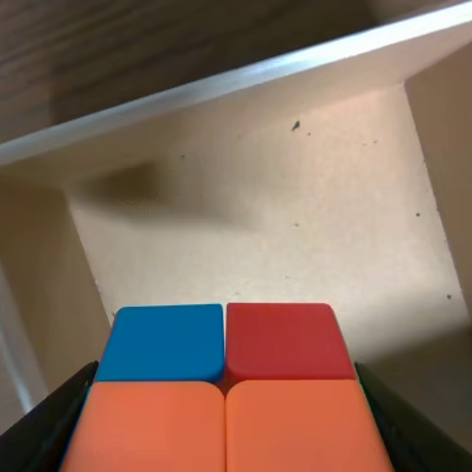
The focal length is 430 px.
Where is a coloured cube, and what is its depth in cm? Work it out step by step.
Location: (285, 346)
Opposite edges: (227, 342), (344, 342)
Span in pixels = 344 - 227 = 117 px
True span: about 2.3 cm
Distance from the camera = focal length * true span / span in pixels = 430 * 2.3 / 117 = 8.5 cm
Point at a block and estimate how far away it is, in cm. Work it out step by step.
Location: (302, 428)
Opposite edges: (227, 426), (375, 426)
Span in pixels = 375 - 227 = 148 px
True span: about 2.4 cm
Distance from the camera = focal length * true span / span in pixels = 430 * 2.4 / 148 = 7.0 cm
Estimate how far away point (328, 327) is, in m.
0.09
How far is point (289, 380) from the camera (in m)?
0.08
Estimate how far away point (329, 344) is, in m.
0.08
